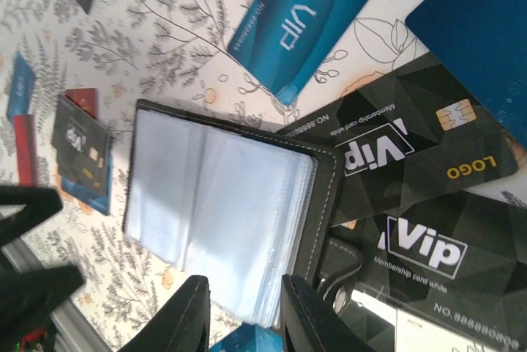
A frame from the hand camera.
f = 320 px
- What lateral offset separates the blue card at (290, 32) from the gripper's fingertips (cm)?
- About 1.9 cm to the right.
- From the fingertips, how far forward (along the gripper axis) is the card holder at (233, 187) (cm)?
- About 7.8 cm along the axis.
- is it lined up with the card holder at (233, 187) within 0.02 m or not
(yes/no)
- yes
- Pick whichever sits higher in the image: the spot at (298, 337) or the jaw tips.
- In the image, the jaw tips appear higher than the spot at (298, 337).
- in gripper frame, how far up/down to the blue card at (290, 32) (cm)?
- Shift 7.0 cm up.
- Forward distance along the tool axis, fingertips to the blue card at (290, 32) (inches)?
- Approx. 3.9 in.
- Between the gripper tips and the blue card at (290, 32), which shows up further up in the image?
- The blue card at (290, 32) is further up in the image.
